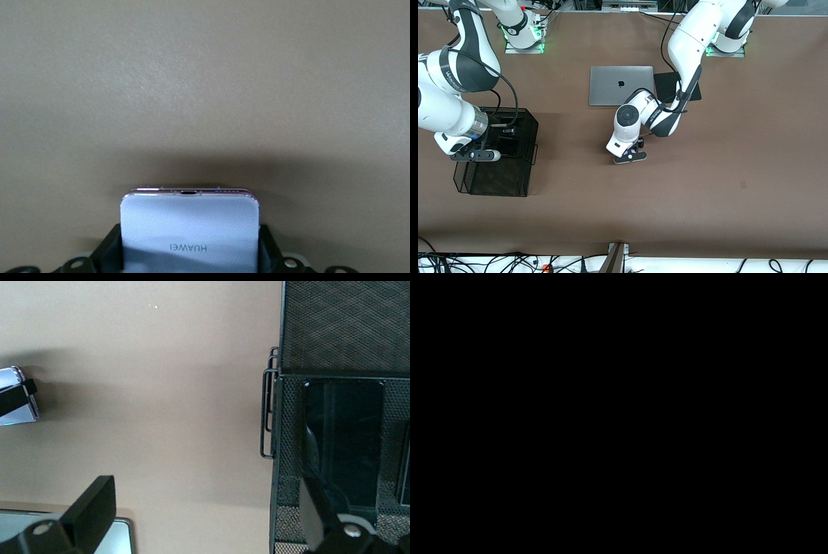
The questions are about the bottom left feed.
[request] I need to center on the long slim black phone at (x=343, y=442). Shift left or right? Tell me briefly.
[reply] The answer is right.
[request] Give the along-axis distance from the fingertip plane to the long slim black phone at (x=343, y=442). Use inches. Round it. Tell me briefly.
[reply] Around 5 inches forward.
